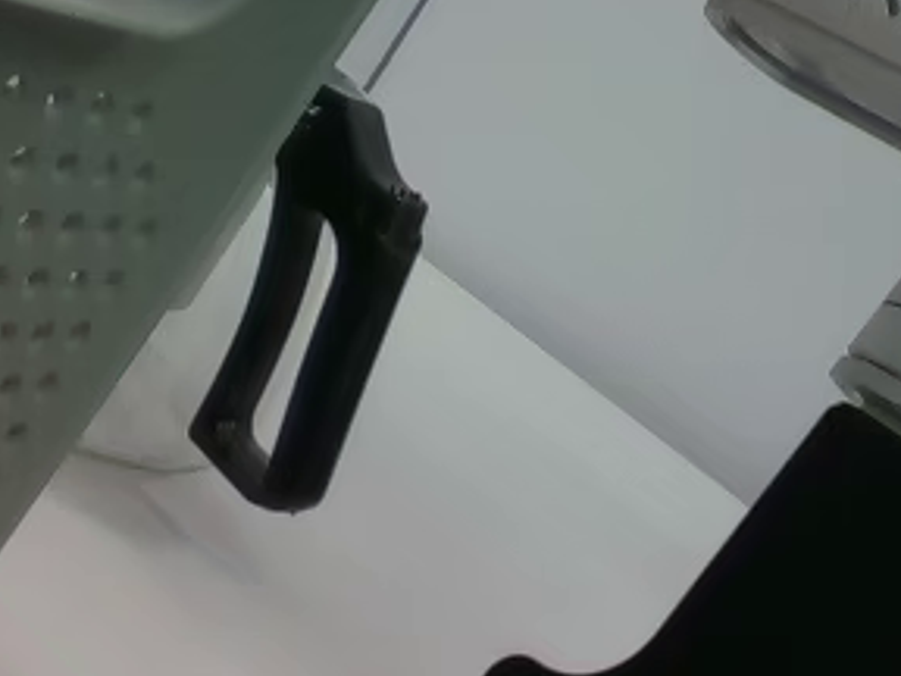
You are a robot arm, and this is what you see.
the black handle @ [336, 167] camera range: 0.495 meters.
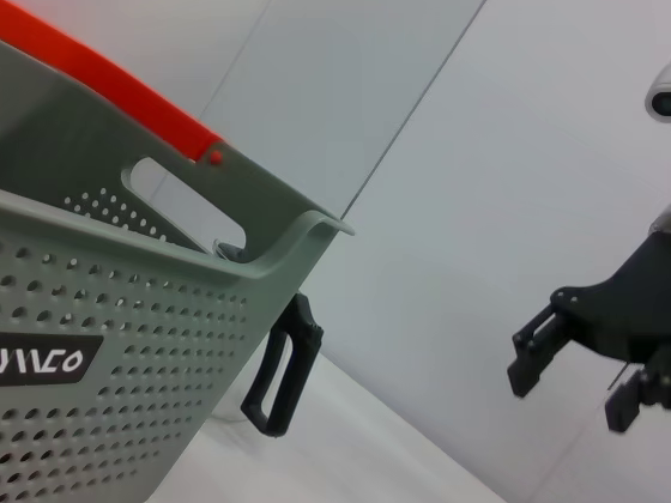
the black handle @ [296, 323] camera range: 0.544 meters.
